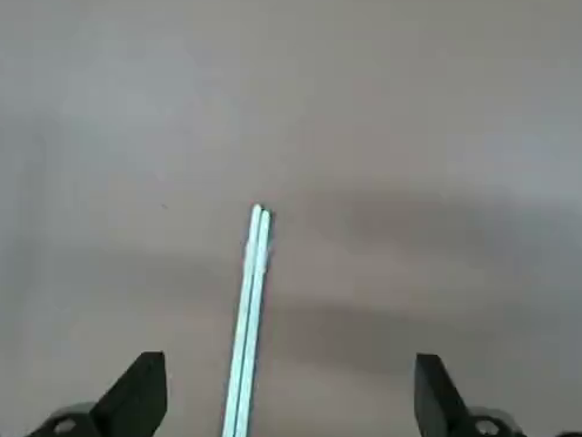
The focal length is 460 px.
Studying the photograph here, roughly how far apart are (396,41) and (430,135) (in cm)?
5.8

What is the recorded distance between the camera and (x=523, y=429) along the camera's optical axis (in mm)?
283

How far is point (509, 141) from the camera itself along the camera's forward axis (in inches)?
10.40

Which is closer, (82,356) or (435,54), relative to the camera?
(435,54)

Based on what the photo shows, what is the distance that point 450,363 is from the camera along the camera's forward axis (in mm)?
280

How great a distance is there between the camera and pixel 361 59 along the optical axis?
26.2 centimetres

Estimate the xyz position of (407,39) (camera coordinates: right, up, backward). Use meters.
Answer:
(0.068, 0.104, -0.260)

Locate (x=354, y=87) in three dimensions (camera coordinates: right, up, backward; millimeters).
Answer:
(37, 77, -264)

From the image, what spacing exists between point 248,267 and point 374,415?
12.3cm

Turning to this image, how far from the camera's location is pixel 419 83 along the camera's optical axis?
0.263 metres

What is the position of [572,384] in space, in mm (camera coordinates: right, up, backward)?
(179, -106, -279)

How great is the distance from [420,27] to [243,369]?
23.1cm

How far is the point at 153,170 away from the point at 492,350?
0.770 ft

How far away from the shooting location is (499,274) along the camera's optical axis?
27.3 centimetres

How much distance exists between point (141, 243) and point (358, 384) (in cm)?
15.9

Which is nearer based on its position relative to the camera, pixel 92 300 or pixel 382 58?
pixel 382 58

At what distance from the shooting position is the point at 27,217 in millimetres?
279

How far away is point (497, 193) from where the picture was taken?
10.54 inches

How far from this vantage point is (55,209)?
0.278 m

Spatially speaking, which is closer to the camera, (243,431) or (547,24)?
(547,24)

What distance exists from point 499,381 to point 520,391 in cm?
1.6
